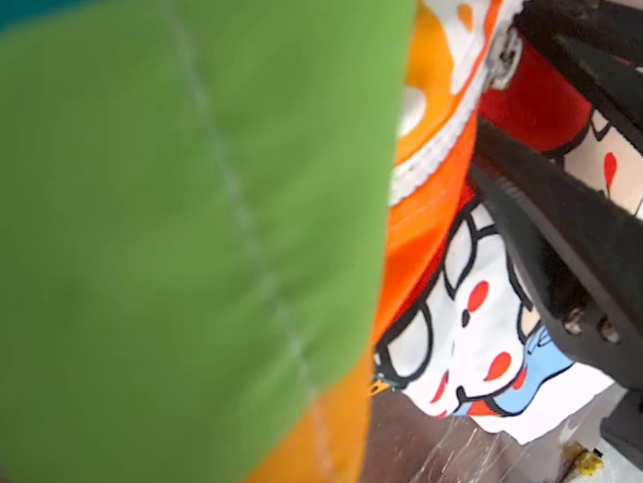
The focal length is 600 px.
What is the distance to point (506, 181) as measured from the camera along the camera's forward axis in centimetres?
14.5

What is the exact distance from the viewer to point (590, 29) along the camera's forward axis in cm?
14.9

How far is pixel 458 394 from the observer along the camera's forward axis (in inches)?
8.28

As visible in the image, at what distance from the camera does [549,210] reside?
0.140m

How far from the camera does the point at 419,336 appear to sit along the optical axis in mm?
178

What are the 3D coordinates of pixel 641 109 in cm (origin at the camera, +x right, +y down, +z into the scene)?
(8.8, -3.5, 17.4)

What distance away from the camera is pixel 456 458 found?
373mm

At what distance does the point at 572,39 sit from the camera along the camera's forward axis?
162 millimetres

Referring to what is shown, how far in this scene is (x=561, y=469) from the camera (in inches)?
26.64

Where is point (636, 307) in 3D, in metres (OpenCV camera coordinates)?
(0.063, 0.011, 0.131)

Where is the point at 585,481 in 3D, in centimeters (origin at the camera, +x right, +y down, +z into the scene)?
(29.4, 24.8, 74.6)

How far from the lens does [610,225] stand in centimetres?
13.6
